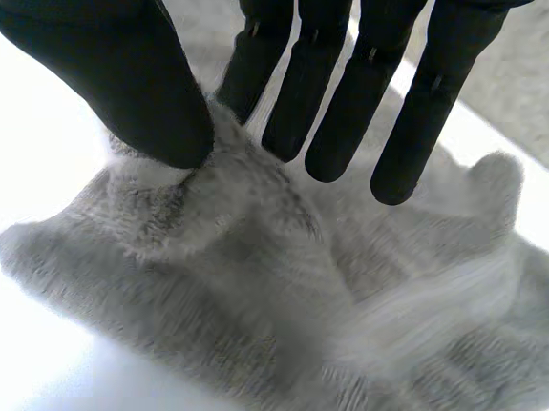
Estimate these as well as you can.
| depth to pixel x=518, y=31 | 52.0 centimeters |
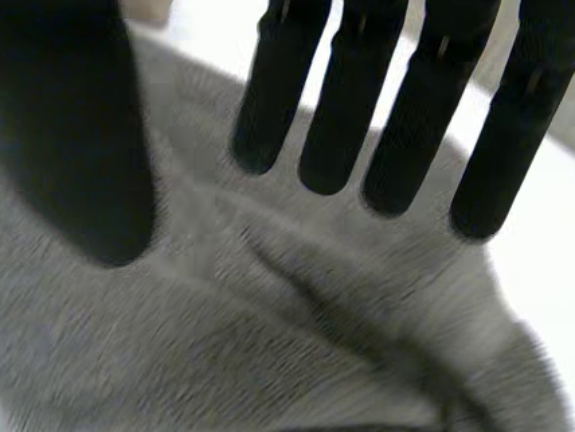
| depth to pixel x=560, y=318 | 34.7 centimeters |
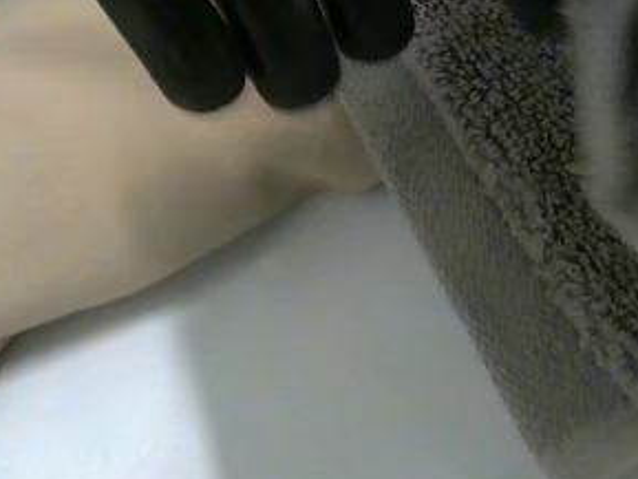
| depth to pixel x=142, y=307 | 19.8 centimeters |
